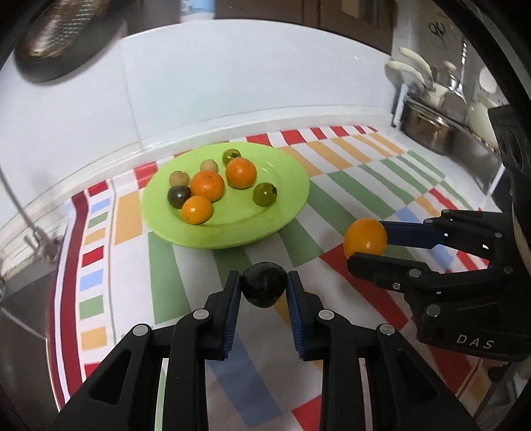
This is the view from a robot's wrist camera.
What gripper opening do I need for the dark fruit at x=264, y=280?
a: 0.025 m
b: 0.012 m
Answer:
a: 0.025 m
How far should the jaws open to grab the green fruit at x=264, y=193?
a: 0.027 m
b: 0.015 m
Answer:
a: 0.027 m
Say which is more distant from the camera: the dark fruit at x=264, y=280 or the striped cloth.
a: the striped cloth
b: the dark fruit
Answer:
a: the striped cloth
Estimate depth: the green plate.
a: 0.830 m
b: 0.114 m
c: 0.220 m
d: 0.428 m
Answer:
c: 0.220 m
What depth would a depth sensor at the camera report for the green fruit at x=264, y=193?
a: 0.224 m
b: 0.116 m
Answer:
a: 0.224 m
